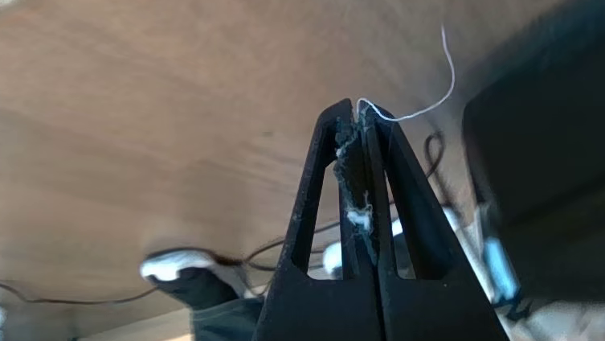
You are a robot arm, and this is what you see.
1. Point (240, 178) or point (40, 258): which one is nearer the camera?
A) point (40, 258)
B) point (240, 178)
B
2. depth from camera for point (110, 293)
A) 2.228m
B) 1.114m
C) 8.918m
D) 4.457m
B
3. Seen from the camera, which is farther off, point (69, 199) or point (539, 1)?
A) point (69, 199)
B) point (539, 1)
A
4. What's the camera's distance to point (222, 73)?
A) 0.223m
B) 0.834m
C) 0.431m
C
